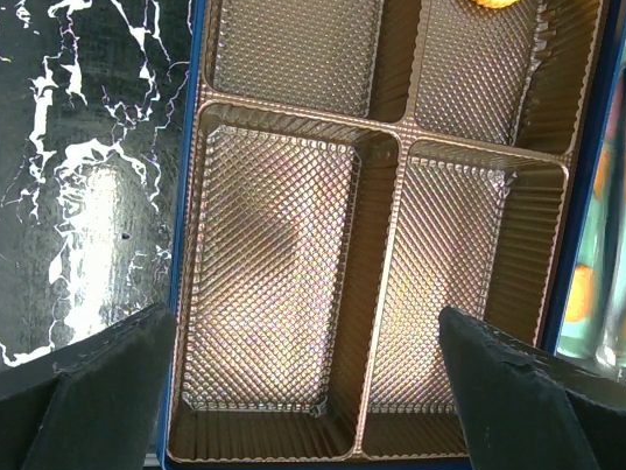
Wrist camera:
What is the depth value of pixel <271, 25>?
250mm
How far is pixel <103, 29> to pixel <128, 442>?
223mm
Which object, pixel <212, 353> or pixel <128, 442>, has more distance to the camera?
pixel <212, 353>
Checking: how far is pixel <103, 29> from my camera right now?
248mm
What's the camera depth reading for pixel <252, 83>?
251mm
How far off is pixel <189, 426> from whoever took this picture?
244mm
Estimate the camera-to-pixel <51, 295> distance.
257mm
